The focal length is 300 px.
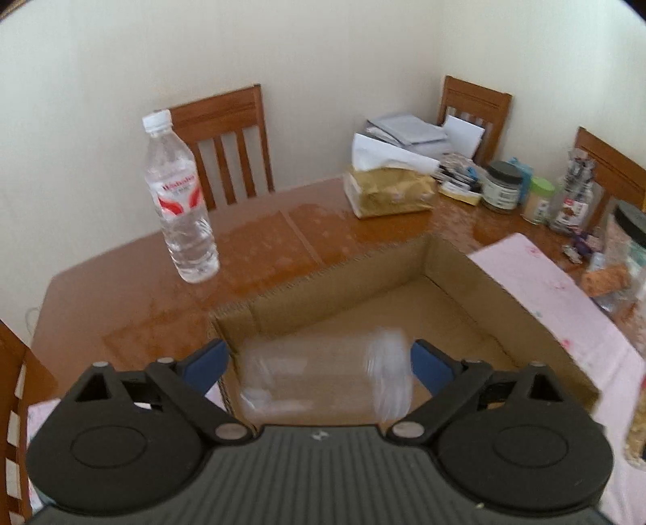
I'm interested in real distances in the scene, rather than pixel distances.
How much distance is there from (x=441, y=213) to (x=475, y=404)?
1.478 feet

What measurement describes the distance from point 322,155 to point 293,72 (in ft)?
1.29

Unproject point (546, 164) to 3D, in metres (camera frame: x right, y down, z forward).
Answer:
(0.892, -0.424, 0.879)

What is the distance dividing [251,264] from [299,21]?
101.8cm

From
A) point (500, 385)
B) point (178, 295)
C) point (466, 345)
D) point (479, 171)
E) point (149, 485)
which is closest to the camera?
point (149, 485)

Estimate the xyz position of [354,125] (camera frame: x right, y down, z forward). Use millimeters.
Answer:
(154, -647, 1214)

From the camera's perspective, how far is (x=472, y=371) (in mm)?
86

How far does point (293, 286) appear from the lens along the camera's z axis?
0.27m

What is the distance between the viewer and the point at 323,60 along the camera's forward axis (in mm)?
974

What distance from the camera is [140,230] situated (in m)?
1.06

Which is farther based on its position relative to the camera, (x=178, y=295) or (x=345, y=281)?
(x=178, y=295)

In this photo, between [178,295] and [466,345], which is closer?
[466,345]

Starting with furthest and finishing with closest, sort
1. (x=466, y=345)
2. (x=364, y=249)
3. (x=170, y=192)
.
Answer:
1. (x=364, y=249)
2. (x=170, y=192)
3. (x=466, y=345)

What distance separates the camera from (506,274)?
1.164 feet

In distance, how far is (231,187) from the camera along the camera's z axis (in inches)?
42.55

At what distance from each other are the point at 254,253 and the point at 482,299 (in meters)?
0.30

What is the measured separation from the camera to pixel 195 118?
2.852 ft

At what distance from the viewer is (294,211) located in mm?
491

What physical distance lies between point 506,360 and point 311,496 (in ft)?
0.93

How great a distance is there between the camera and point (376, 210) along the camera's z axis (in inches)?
17.92

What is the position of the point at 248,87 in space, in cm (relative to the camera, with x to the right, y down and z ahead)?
(-25.2, -64.9, 89.4)

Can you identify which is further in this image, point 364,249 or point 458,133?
point 458,133

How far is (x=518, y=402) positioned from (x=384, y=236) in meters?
0.38
